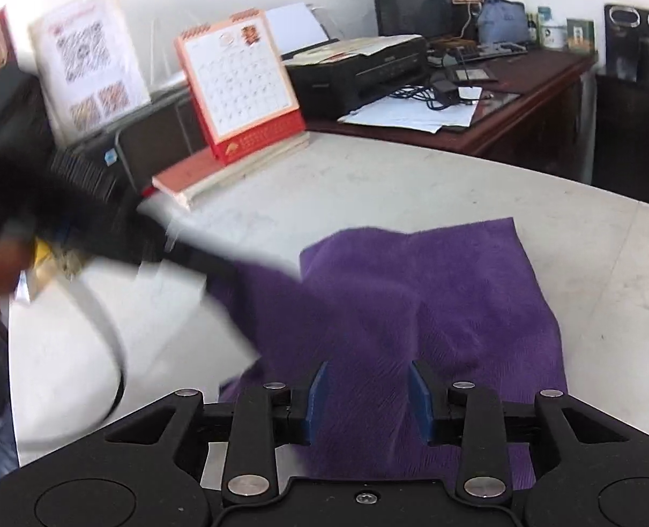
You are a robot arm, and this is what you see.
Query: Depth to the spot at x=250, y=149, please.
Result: 690 mm
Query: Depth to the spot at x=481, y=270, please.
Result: 350 mm
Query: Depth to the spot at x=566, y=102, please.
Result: 1334 mm
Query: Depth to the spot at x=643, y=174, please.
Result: 1249 mm
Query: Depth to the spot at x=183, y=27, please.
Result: 910 mm
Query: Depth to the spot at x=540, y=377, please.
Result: 242 mm
